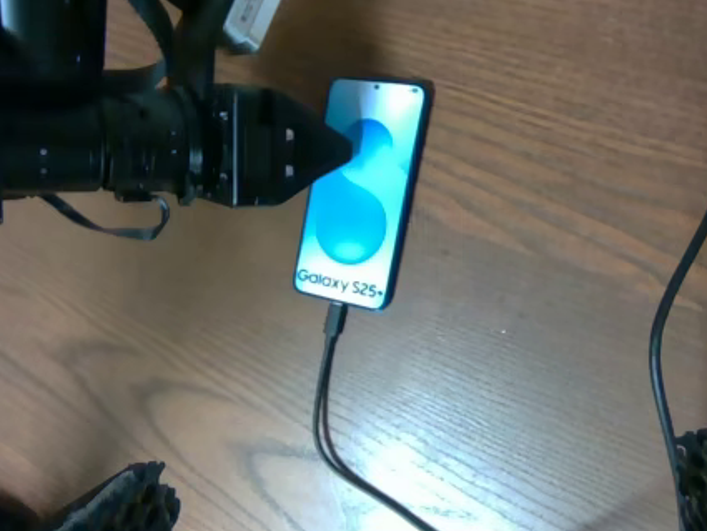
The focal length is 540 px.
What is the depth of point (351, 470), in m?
0.392
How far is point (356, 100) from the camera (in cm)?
37.9
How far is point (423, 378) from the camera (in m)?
0.373
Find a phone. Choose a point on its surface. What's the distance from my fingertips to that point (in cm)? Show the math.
Where the fingertips would meet: pixel (402, 492), depth: about 9.5 cm
Phone: pixel (355, 223), depth: about 37.9 cm
Forward = object depth - fingertip depth = 37.9 - 9.5 = 28.4 cm
Right of the fingertips: about -3.4 cm
Down from the fingertips: about -8.4 cm
Total distance = sqrt(forward^2 + right^2 + down^2) = sqrt(28.4^2 + (-3.4)^2 + (-8.4)^2) = 29.8 cm
